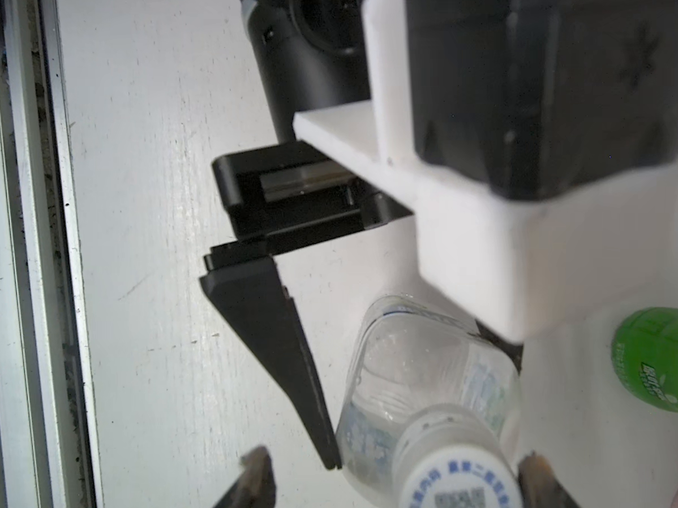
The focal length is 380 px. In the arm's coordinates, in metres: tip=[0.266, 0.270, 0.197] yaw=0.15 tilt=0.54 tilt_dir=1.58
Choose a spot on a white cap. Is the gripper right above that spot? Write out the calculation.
White cap: at (458, 496)
Going straight down, the gripper lands at: (391, 477)
Gap right in the image ≈ 0.014 m
Gap up in the image ≈ 0.001 m
Image right, in the arm's axes = (cos(yaw), sin(yaw)) = (cos(0.15), sin(0.15)) = (0.989, 0.149)
Image up, in the arm's axes = (-sin(yaw), cos(yaw)) = (-0.149, 0.989)
Move = gap right × image right + gap up × image up = 0.014 × (0.989, 0.149) + 0.001 × (-0.149, 0.989) = (0.014, 0.003) m
Goal = tip + move = (0.266, 0.270) + (0.014, 0.003) = (0.280, 0.273) m
Distance to move = √(0.014² + 0.003²) = 0.014 m
Lined up (within 0.02 m)? 0.014 < 0.02, so yes
